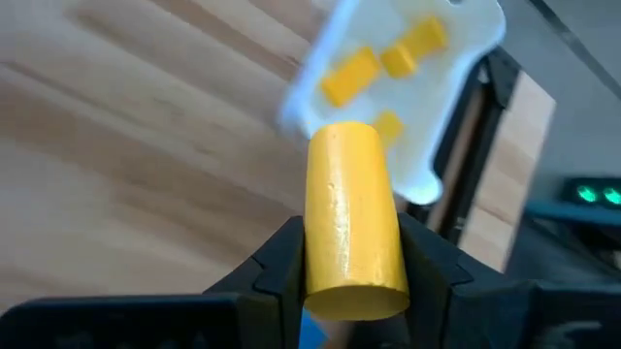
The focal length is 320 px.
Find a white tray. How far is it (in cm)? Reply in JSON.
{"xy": [367, 22], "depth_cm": 31.5}
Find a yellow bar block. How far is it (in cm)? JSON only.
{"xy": [356, 281], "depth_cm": 7.9}
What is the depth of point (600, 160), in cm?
209.7
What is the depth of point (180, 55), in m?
0.251
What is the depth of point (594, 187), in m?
1.813
